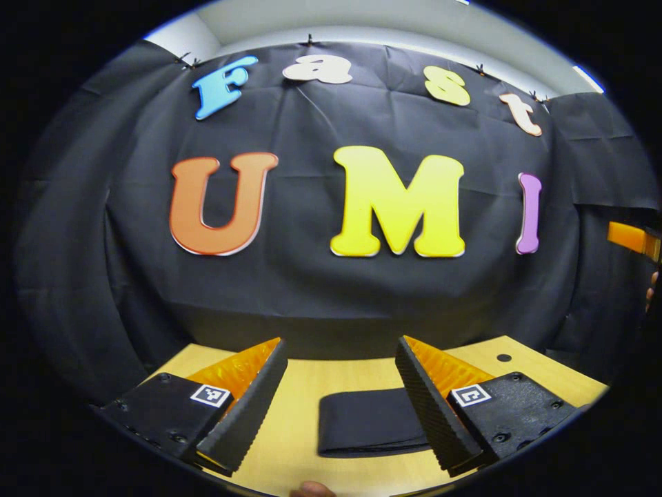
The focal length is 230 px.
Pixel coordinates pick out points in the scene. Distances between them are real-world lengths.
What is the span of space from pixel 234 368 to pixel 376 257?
0.430 m

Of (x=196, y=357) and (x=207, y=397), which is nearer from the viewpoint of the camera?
(x=207, y=397)

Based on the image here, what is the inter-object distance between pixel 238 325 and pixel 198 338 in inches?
8.13

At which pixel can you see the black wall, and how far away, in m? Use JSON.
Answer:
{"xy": [321, 290], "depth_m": 0.492}

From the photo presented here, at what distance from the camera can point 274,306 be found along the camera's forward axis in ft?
1.618

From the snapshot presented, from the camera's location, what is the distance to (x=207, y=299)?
495 mm

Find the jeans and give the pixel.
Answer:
(372, 422)

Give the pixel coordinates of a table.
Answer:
[293,442]

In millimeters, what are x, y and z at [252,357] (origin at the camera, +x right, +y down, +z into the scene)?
(-47, 71, 108)

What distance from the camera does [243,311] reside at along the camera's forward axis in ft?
1.619

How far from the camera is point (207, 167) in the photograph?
505mm

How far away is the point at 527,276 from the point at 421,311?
1.351ft

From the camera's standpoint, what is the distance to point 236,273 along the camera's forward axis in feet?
1.626

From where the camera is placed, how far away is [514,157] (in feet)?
1.456

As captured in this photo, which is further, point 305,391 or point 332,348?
point 332,348

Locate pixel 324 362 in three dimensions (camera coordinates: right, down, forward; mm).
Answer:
(-25, 379, 567)

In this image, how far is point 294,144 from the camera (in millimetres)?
495

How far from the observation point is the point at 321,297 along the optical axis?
0.493 m

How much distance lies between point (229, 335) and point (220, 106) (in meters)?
0.789

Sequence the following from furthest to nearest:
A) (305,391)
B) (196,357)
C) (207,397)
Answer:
1. (196,357)
2. (305,391)
3. (207,397)
